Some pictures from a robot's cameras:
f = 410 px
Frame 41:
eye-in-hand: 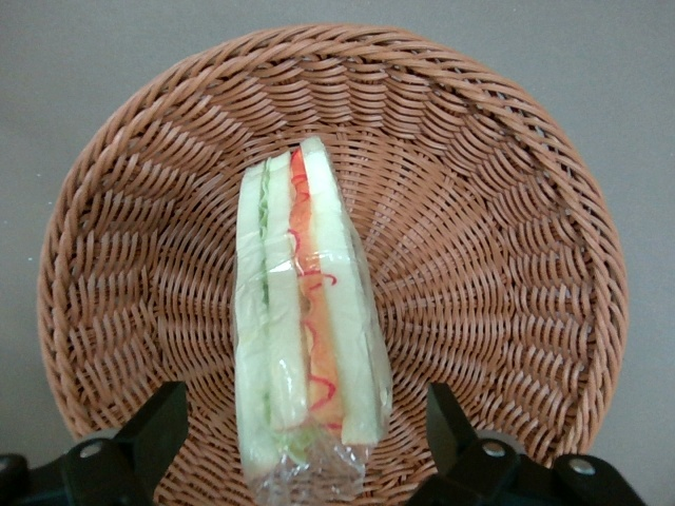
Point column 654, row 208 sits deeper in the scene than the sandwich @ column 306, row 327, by 4.1 in.
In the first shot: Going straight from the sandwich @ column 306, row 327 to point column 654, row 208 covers 9.2 in.
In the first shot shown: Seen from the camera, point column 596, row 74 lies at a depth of 9.2 in.
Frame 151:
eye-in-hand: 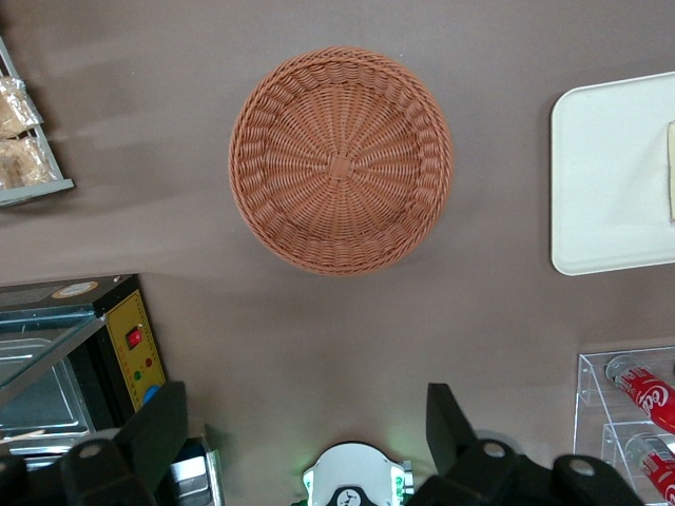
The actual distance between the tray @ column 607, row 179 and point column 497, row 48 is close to 9.5 in.
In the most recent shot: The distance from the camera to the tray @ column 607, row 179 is 22.6 in.
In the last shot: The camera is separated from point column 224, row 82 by 22.0 in.
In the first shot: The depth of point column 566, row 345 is 8.5 in.
